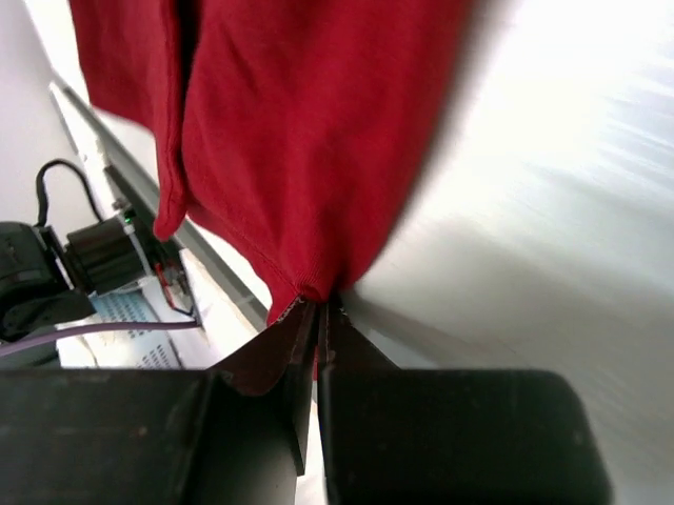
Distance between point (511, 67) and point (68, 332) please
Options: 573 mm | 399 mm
399 mm

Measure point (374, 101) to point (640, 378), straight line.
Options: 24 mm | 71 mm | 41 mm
71 mm

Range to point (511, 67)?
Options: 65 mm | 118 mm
65 mm

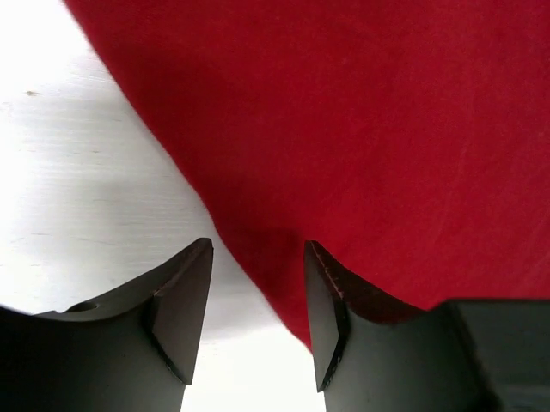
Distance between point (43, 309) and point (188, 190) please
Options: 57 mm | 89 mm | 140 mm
89 mm

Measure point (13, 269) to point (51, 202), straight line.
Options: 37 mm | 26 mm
37 mm

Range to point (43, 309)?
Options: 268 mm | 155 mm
155 mm

